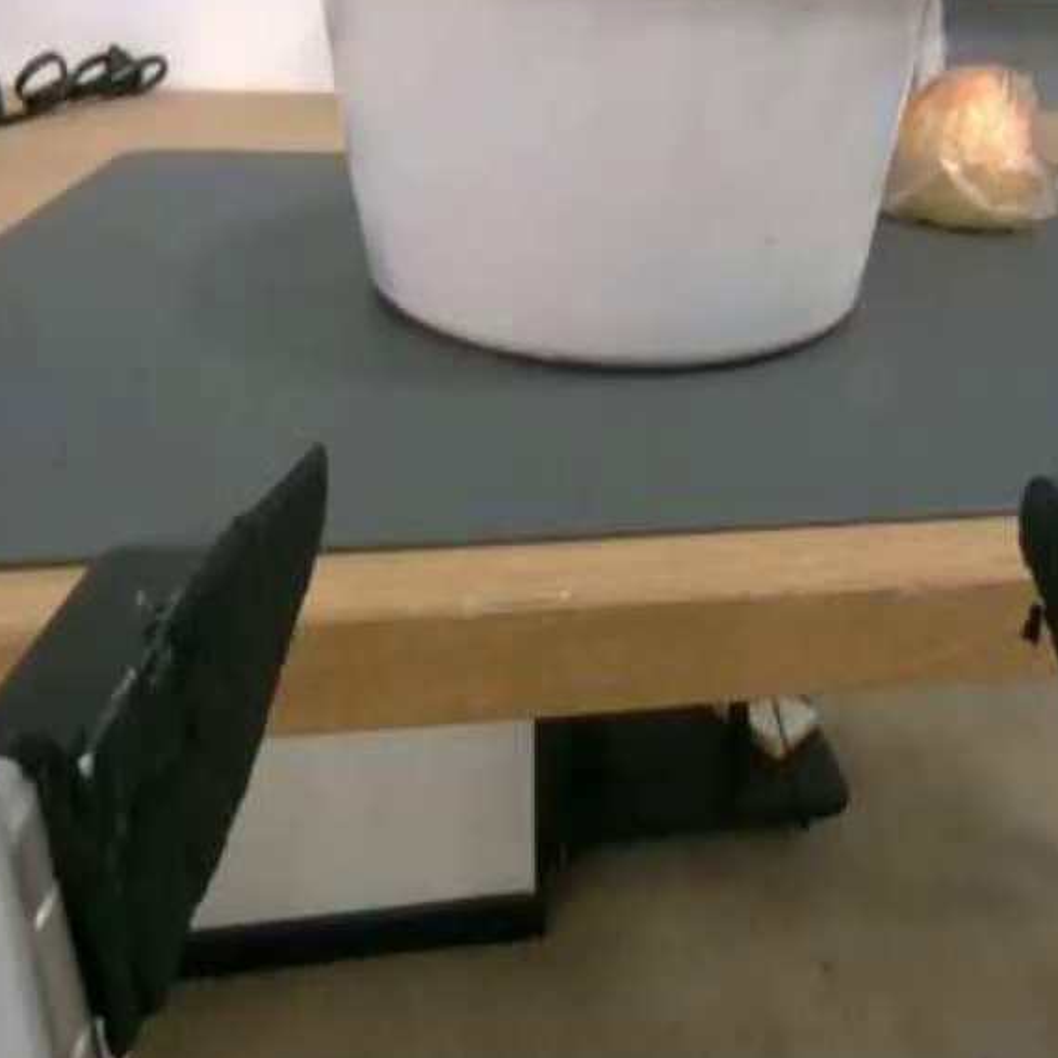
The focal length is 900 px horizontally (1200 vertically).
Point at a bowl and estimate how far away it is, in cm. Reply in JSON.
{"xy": [615, 130], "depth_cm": 26.1}
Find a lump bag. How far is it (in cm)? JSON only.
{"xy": [967, 147], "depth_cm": 44.0}
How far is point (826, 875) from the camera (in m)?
1.251
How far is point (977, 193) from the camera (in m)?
0.442
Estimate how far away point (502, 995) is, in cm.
110.4
